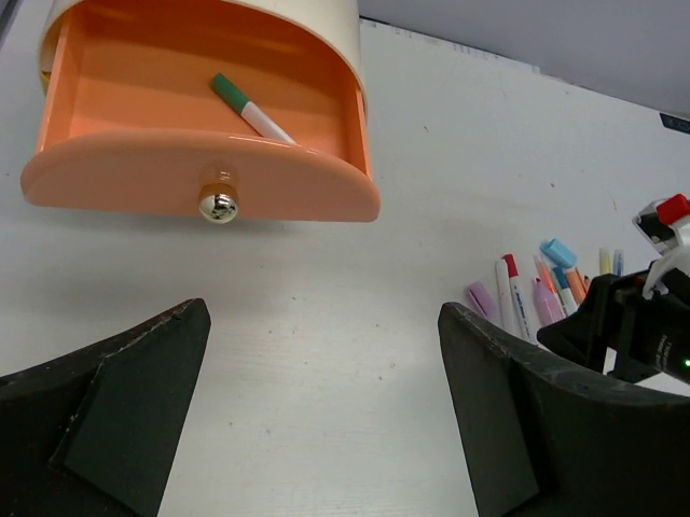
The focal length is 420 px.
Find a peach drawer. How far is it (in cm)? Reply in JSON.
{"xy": [137, 135], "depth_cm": 19.9}
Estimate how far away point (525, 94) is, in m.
0.670
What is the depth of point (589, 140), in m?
0.672
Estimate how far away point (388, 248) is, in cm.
49.7
